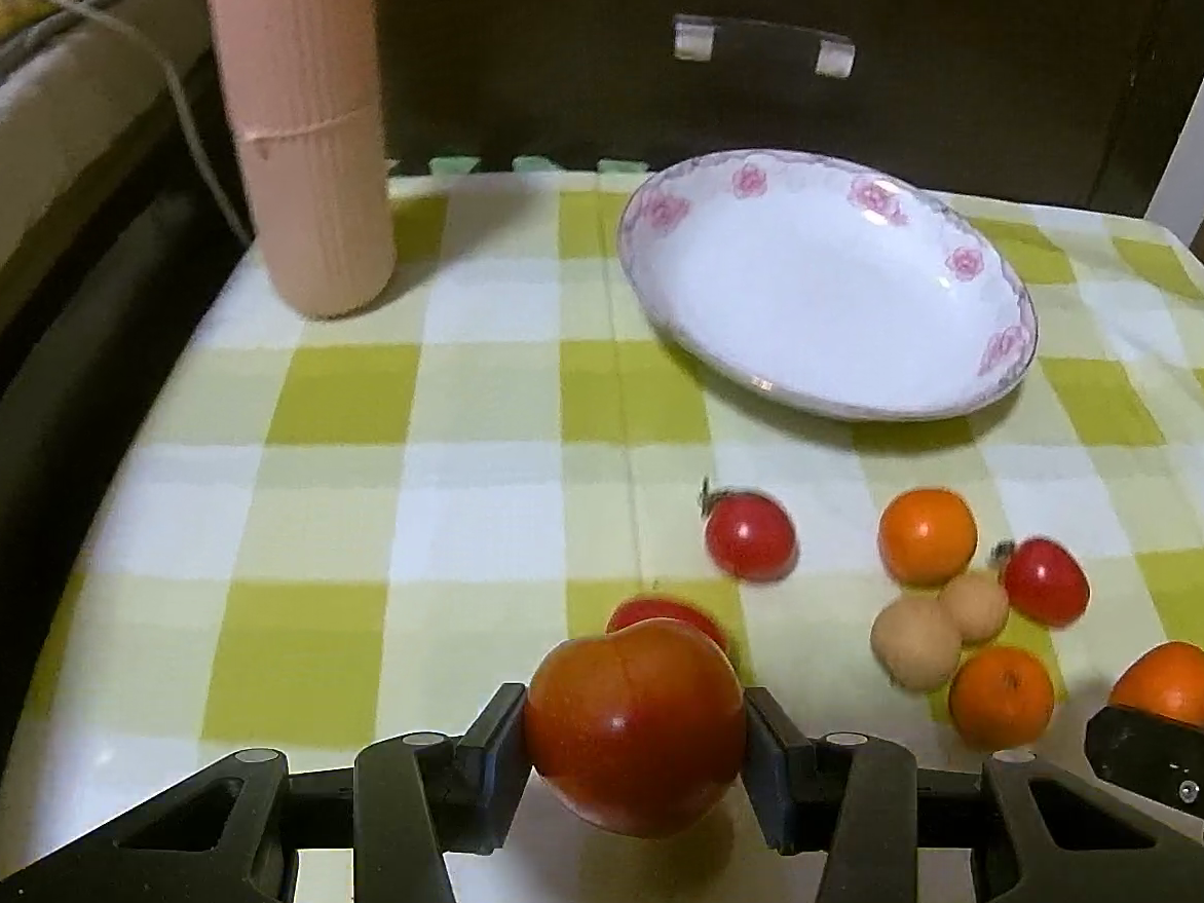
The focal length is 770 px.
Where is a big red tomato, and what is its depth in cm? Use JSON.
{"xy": [638, 739], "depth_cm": 12.4}
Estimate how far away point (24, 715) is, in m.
0.18
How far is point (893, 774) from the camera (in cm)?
9.5
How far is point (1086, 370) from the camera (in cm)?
32.9
